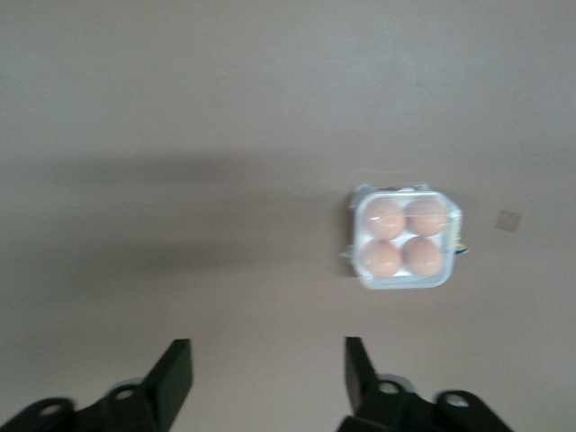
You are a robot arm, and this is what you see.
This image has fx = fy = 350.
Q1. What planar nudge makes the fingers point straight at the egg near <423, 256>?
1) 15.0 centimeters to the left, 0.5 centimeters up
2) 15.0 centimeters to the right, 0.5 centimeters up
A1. 2

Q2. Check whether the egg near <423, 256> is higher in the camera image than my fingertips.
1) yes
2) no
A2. 1

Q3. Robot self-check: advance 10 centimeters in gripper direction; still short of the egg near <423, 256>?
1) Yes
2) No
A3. 1

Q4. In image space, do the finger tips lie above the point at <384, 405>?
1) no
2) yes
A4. 2

